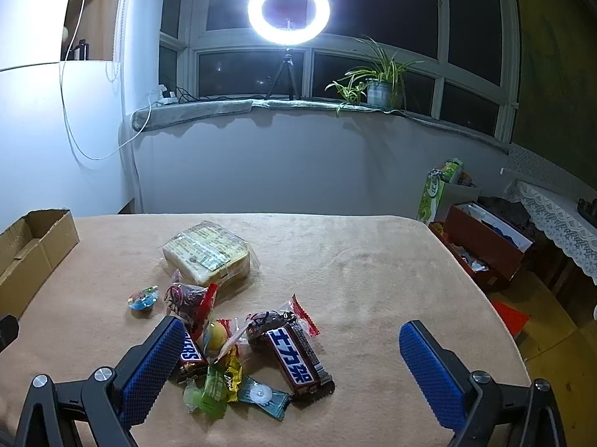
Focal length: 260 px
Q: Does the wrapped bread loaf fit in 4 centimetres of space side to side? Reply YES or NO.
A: NO
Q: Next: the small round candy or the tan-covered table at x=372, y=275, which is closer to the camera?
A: the small round candy
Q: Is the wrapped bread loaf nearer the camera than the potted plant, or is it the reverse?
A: the wrapped bread loaf
